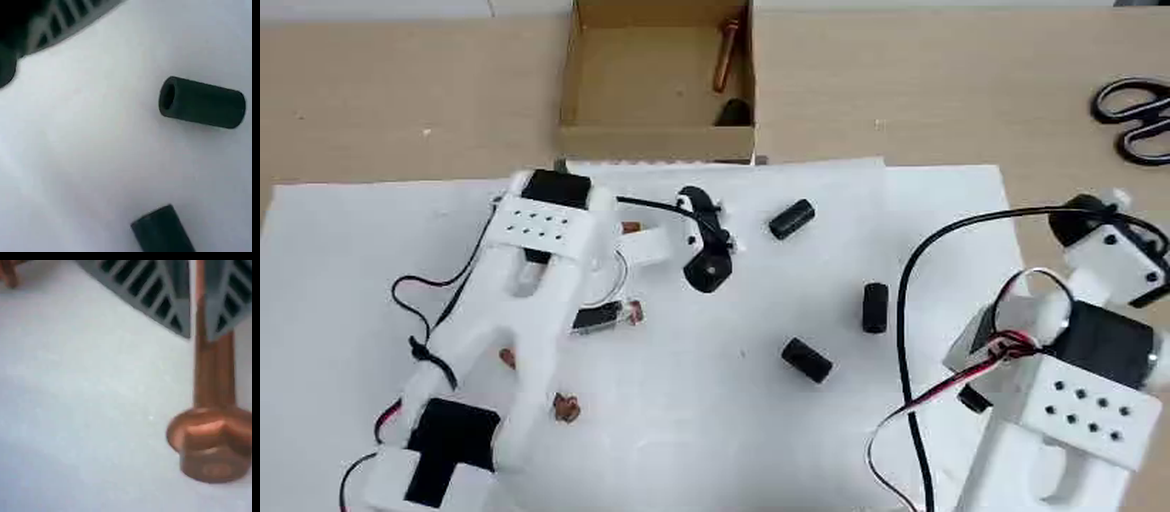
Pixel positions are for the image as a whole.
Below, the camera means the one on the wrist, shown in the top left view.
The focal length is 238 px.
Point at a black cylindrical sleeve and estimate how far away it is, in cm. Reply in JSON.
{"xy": [203, 102], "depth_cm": 10.9}
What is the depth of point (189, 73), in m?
0.13
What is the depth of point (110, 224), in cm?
10.5
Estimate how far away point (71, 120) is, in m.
0.11
